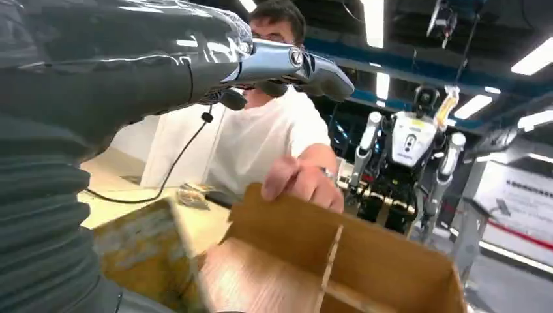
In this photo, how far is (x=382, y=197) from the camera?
196.0cm

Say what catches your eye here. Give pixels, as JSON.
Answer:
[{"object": "box", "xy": [365, 261]}, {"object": "blurred yellow-green card", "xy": [147, 255]}]

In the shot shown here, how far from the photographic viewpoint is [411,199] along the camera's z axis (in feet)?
6.296

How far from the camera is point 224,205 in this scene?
0.603 m

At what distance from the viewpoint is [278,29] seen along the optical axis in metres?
0.708
